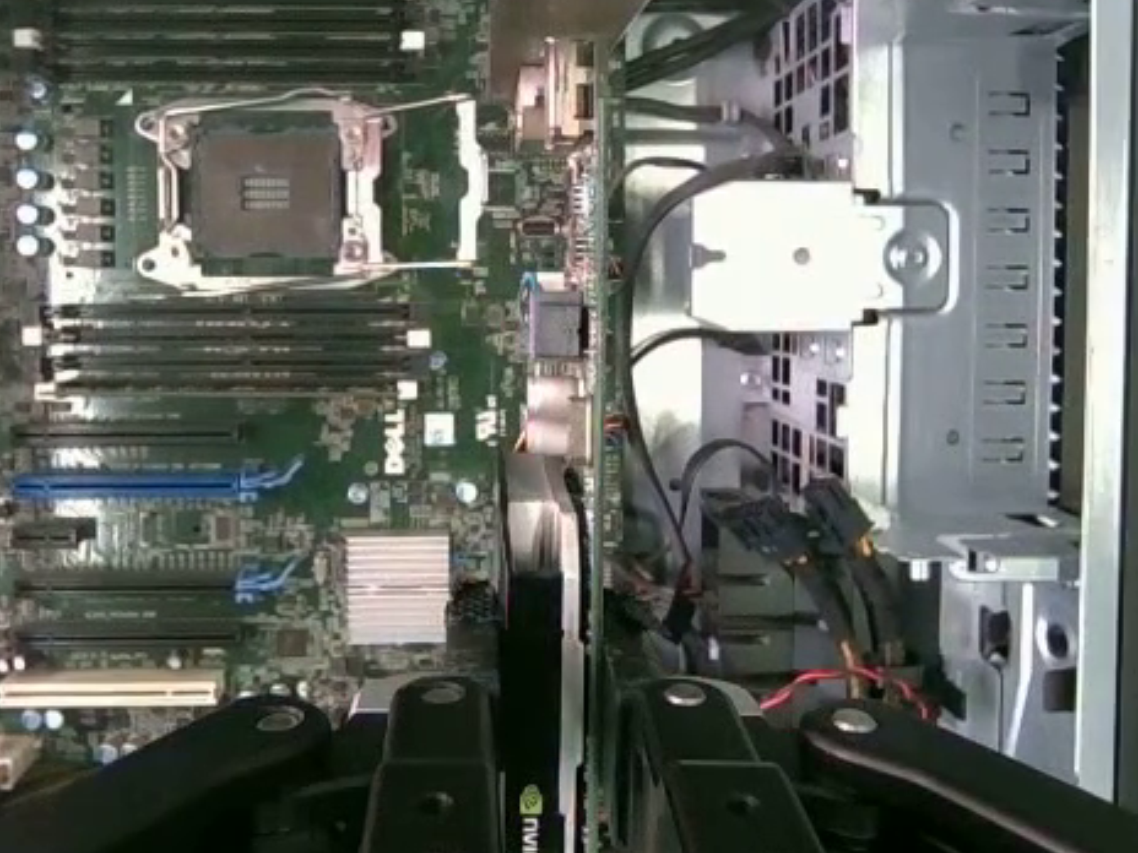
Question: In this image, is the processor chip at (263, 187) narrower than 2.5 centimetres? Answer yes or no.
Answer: no

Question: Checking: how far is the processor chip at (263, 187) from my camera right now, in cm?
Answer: around 38.4 centimetres

